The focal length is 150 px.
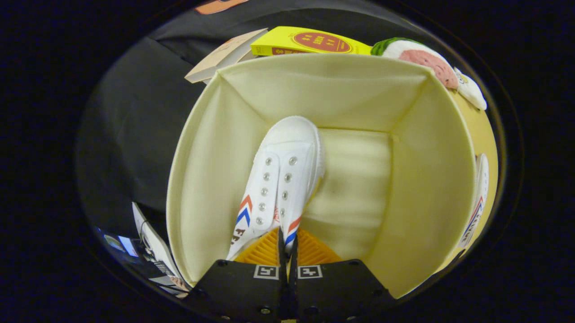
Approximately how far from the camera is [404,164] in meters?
0.139

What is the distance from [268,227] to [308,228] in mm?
71

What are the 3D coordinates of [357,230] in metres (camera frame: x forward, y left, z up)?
(0.158, -0.086, -0.099)

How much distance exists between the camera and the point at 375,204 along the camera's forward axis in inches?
6.32

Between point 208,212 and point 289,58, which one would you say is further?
point 208,212

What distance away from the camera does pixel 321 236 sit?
16.7 centimetres

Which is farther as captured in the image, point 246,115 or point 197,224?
point 246,115

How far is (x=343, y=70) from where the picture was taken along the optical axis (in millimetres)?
82

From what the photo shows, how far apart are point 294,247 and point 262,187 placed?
7.1 centimetres

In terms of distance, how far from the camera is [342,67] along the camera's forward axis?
80 millimetres

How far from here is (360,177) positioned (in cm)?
17.5

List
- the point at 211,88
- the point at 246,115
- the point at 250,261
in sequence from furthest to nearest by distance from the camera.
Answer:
the point at 246,115, the point at 211,88, the point at 250,261

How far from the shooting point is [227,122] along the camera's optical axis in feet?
0.434

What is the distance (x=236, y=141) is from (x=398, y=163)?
205mm

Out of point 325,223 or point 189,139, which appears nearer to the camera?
point 189,139

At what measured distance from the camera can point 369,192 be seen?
0.167 metres

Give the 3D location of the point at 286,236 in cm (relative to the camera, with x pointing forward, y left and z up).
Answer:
(11.1, 0.5, -7.1)

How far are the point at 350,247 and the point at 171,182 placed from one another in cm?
21.6

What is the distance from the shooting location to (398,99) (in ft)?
0.321

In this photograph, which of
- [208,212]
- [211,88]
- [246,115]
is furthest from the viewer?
[246,115]

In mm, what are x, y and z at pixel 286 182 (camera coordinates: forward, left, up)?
(127, 4, -18)

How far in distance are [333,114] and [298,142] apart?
6.8 cm

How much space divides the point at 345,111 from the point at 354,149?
0.209ft
